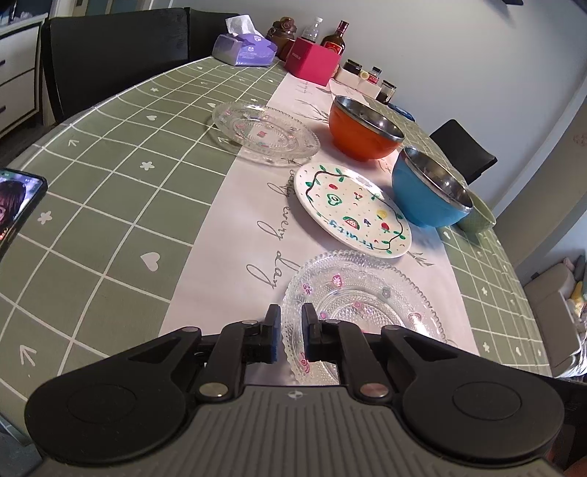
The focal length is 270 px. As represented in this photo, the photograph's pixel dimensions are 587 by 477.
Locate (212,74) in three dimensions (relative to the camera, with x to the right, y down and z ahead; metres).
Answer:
(-0.170, -0.353, 0.468)

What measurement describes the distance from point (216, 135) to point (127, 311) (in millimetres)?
240

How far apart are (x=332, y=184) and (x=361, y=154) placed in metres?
0.119

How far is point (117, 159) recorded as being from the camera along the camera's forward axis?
212 mm

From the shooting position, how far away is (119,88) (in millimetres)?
314

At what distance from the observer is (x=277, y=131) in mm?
366

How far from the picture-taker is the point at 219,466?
0.036 metres

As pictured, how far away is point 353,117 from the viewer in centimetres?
35.4

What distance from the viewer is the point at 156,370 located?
0.062 m

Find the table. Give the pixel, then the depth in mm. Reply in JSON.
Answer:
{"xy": [110, 191], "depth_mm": 188}

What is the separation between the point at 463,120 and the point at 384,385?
57.60 inches

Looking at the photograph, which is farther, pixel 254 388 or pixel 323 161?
pixel 323 161

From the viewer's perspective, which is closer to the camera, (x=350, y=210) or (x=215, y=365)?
(x=215, y=365)

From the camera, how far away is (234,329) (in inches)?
3.79

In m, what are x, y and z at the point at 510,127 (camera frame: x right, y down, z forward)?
(1.165, -0.637, 1.031)

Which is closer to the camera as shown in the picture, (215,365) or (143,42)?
(215,365)

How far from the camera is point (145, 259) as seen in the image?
166 millimetres

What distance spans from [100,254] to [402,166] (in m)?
0.339
